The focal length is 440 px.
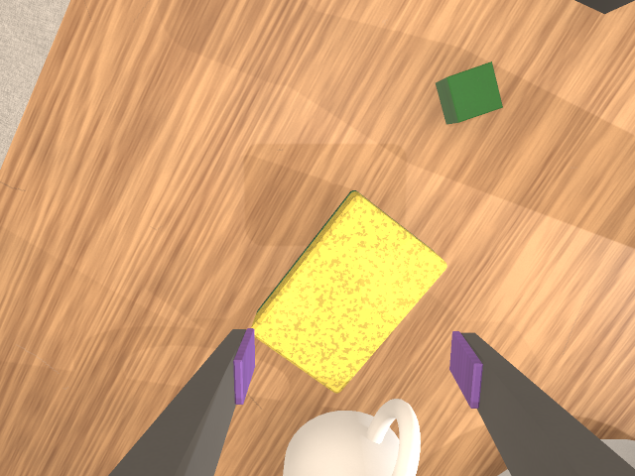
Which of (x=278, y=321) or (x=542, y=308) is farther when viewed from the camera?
(x=542, y=308)

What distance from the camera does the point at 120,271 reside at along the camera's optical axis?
25.8 cm

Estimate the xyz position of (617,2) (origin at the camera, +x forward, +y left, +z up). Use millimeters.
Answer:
(214, -145, 114)

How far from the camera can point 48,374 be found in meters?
0.272

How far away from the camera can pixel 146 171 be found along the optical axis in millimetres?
246

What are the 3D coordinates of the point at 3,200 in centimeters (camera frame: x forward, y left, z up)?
(25.0, 17.6, 2.1)

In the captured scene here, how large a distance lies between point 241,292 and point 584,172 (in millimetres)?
205

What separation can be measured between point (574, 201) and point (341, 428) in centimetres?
18.6

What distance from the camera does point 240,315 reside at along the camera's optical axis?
0.264m

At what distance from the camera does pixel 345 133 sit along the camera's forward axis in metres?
0.242

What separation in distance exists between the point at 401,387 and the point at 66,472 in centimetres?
22.1

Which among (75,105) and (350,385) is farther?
(350,385)

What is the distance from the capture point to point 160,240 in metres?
0.254

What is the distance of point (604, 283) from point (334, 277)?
162 millimetres

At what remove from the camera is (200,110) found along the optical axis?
0.239m

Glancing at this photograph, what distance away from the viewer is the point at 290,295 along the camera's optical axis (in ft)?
0.755

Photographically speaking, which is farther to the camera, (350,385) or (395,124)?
(350,385)
